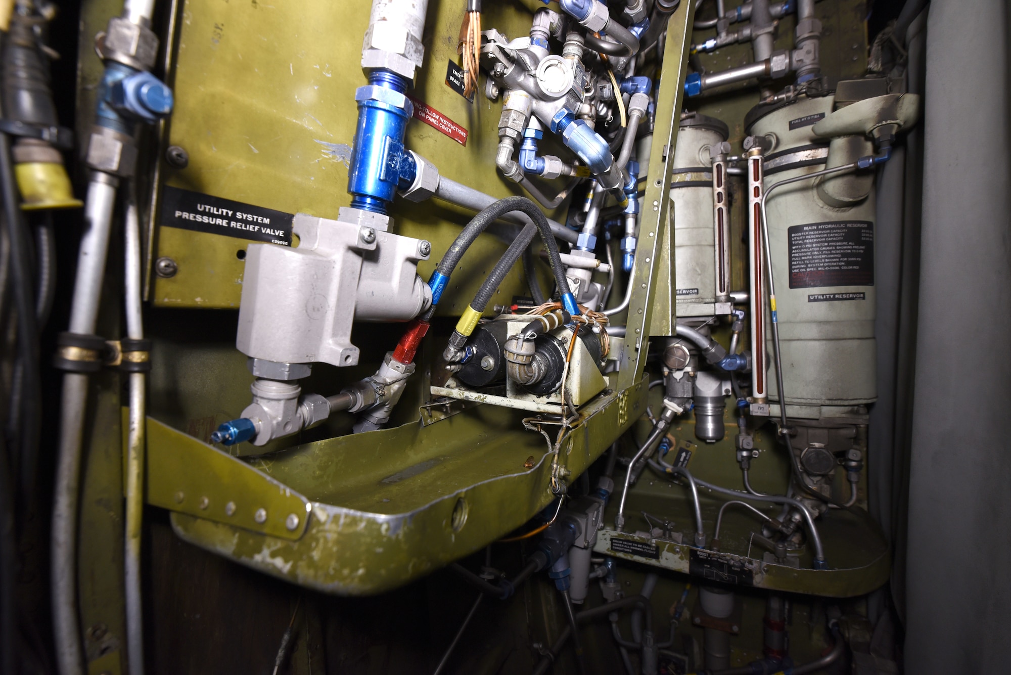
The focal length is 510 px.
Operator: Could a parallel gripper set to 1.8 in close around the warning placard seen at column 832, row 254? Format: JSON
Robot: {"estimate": false}
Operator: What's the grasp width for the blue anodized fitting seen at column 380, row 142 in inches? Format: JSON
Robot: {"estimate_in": 1.4}
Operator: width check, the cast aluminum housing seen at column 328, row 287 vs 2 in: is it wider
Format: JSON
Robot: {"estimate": true}
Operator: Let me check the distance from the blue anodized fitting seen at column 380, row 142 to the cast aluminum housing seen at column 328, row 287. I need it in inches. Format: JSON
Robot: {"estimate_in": 5.0}
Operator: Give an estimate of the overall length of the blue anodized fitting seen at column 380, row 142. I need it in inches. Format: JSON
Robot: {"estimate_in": 4.3}
